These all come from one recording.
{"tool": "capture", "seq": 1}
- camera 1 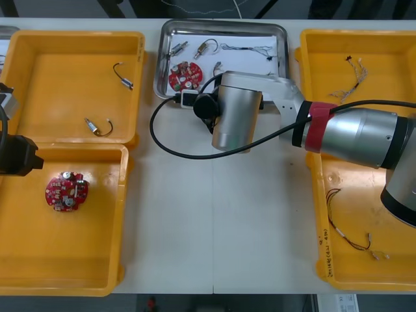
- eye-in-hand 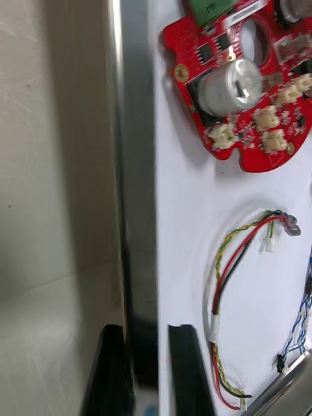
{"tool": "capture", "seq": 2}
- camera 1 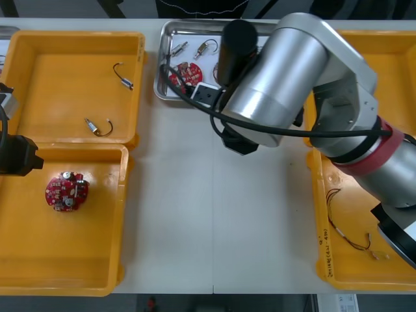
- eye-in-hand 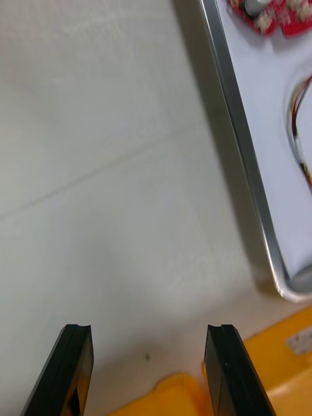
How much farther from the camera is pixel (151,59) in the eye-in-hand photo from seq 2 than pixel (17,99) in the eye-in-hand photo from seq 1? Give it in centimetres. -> 11.3 cm
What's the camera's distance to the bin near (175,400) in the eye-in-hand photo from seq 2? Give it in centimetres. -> about 25.9 cm
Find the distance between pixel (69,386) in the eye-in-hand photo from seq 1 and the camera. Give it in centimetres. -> about 11.1 cm
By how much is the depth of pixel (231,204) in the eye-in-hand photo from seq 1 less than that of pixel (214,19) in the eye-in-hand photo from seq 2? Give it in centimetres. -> 4.3 cm
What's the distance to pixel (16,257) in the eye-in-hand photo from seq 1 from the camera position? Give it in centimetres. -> about 8.5 cm
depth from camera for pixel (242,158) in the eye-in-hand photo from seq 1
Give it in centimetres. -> about 10.1 cm
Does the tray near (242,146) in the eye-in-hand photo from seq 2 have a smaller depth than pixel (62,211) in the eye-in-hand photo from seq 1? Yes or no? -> no
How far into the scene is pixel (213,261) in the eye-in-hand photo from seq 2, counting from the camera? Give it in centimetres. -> about 24.2 cm
